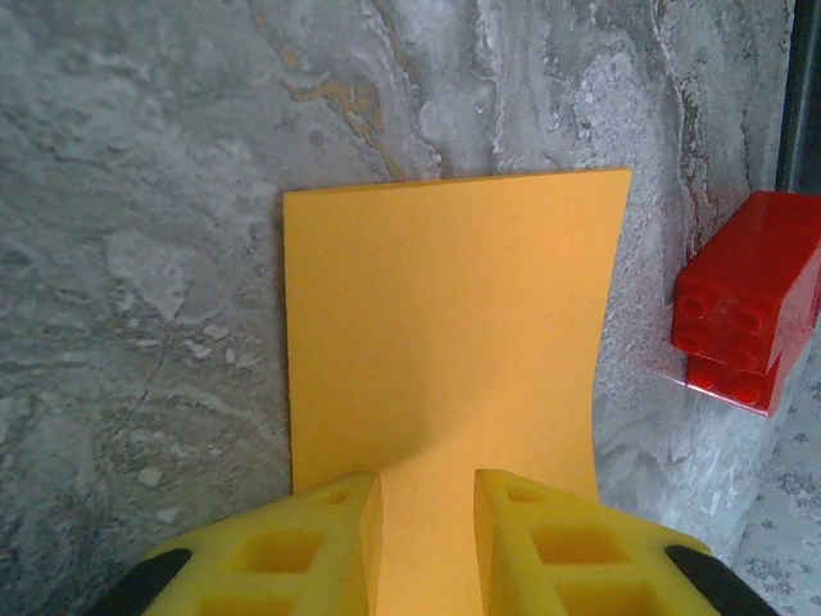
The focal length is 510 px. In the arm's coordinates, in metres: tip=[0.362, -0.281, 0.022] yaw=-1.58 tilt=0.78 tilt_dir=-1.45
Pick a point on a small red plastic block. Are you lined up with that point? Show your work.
Small red plastic block: pixel (745, 294)
Where the gripper would land if it went straight down: (400, 481)
Offset right in the image ≈ 0.127 m
Offset up in the image ≈ 0.013 m
Image right, in the arm's axes = (cos(yaw), sin(yaw)) = (cos(-1.58), sin(-1.58)) = (-0.009, -1.000)
Image up, in the arm's axes = (-sin(yaw), cos(yaw)) = (1.000, -0.009)
Move = offset right × image right + offset up × image up = 0.127 × (-0.009, -1.000) + 0.013 × (1.000, -0.009) = (0.012, -0.127) m
New position = tip + move = (0.362, -0.281) + (0.012, -0.127) = (0.374, -0.408) m
Distance to move = √(0.012² + (-0.127)²) = 0.128 m
Lined up (within 0.02 m)? 0.128 ≥ 0.02, so no
